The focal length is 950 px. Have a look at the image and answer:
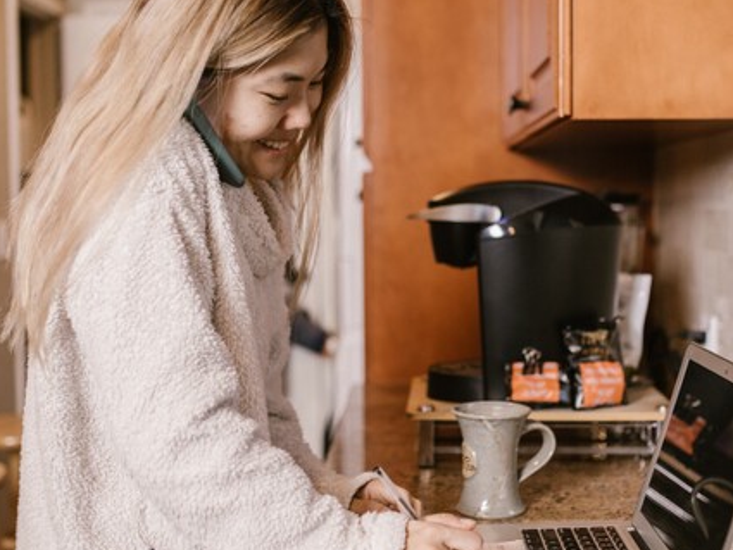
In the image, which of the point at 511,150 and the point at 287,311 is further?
the point at 511,150

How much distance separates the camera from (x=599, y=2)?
1239 mm

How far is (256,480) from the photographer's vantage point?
0.80 m

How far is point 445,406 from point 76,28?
2.90 m

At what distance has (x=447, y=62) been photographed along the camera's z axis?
6.78 feet

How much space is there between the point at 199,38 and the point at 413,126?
121 centimetres

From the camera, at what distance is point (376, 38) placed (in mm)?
2073

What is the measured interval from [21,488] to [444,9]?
1446mm

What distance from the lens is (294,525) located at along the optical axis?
2.63 feet

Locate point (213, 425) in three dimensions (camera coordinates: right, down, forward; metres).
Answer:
(-0.13, 0.12, 0.79)

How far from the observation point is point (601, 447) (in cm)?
137

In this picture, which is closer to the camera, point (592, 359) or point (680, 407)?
point (680, 407)

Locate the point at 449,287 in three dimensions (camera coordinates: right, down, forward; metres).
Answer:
(0.18, 0.03, 2.08)

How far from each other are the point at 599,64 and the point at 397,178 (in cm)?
87

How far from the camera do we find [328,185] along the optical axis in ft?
11.5

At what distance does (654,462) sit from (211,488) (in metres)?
0.47

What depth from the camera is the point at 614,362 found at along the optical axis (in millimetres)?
1370

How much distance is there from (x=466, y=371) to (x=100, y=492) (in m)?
0.72

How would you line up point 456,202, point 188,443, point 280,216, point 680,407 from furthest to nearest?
point 456,202 → point 280,216 → point 680,407 → point 188,443

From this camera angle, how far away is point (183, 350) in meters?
0.79

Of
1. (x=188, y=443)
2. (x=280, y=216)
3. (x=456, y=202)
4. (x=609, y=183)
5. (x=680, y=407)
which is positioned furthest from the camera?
(x=609, y=183)

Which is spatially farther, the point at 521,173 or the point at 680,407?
the point at 521,173

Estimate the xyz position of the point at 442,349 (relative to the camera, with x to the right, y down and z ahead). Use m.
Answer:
(0.17, 0.16, 2.09)
